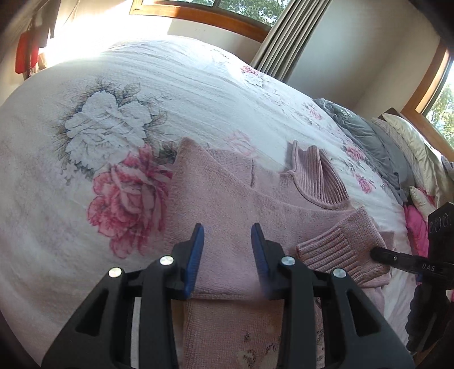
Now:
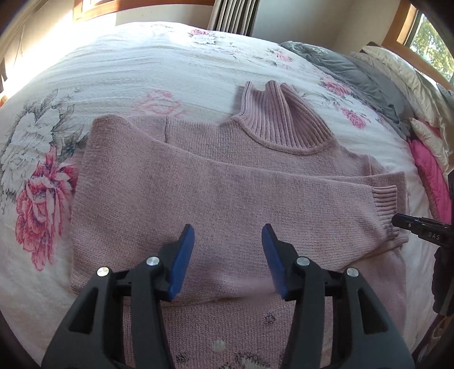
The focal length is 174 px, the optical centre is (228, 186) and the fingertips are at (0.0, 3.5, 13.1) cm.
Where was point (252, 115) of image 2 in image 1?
[299, 171]
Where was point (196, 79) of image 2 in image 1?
[262, 129]
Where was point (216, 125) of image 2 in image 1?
[278, 174]
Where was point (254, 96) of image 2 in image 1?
[299, 155]
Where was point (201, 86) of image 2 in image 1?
[266, 136]
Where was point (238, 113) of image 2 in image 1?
[291, 169]
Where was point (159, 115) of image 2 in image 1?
[243, 154]
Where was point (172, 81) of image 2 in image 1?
[247, 125]
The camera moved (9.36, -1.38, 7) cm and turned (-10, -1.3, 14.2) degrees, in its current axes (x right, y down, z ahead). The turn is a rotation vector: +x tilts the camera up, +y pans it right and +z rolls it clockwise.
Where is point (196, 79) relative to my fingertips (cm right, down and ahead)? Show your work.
In image 1: (262, 129)
Lens distortion: too large to triangulate
Depth ≈ 25.1 cm
Right of the camera ≈ -5.4 cm
Down from the camera ≈ -18.0 cm
Offset = (right, down, depth) - fingertips = (-5.4, -18.0, 25.1) - (0.0, 3.5, 13.1) = (-5.4, -21.5, 12.0) cm
If I closed now, would that point be between the fingertips? no
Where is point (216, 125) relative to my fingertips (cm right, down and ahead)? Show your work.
In image 1: (278, 174)
Lens distortion: small
Without the rotation = (278, 174) rotated by (10, 1.3, -14.2) degrees = (276, 130)
Disparity in x = 276 - 216 = 60 px
Pixels from centre = 276 - 228 = 48 px
Depth = (focal length · move right - pixels from centre · move ahead) / disparity = (174 · 9.36 - 48 · 7) / 60 = (1628.64 - 336) / 60 = 1292.64 / 60 = 21.5 cm
Right of the camera ≈ -1.6 cm
Down from the camera ≈ -7.9 cm
Offset = (right, down, depth) - fingertips = (-1.6, -7.9, 21.5) - (0.0, 3.5, 13.1) = (-1.6, -11.4, 8.4) cm
If I closed now, would that point be between the fingertips? no
